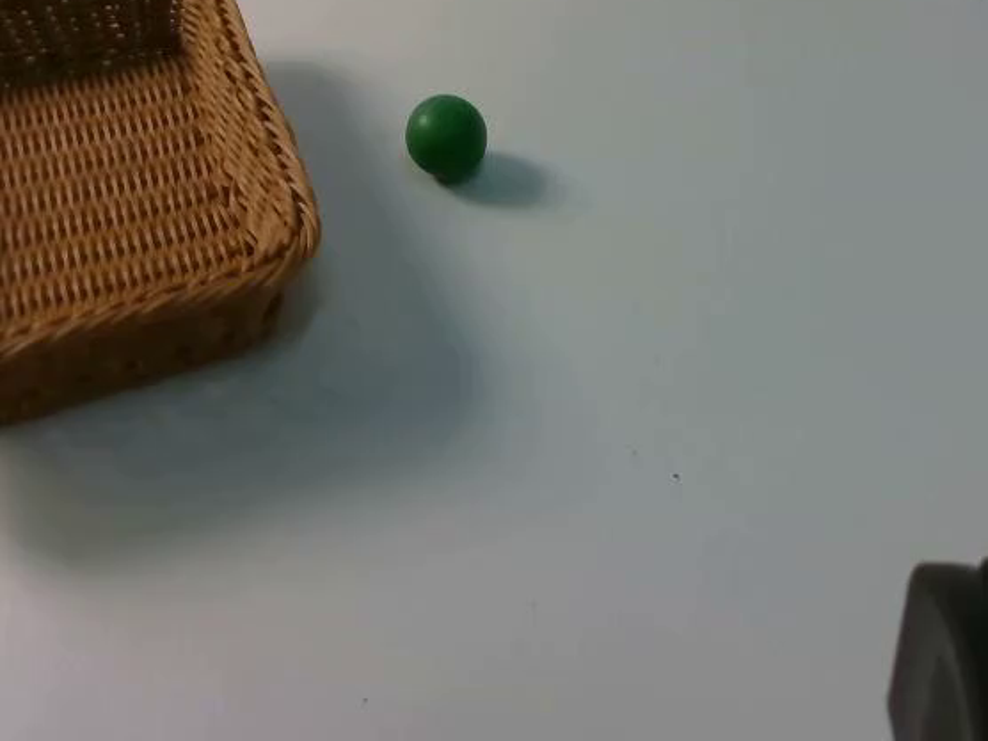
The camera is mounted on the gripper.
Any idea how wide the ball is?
about 4.2 centimeters
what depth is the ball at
about 56.2 centimeters
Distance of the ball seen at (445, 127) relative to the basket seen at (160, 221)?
about 15.0 centimeters
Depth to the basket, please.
about 54.8 centimeters
